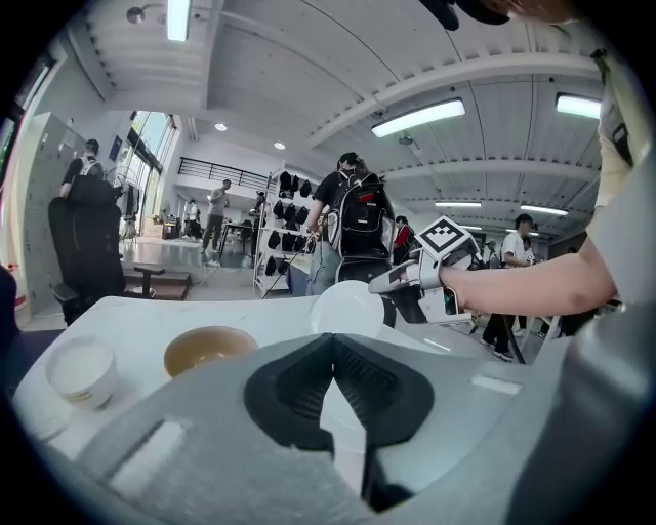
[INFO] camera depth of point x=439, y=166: 254 cm
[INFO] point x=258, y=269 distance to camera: 239 cm
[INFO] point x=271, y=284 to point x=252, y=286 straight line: 49 cm
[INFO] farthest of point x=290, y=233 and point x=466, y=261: Point x=290, y=233
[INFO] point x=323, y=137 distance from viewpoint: 233 cm
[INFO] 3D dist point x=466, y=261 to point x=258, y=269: 260 cm
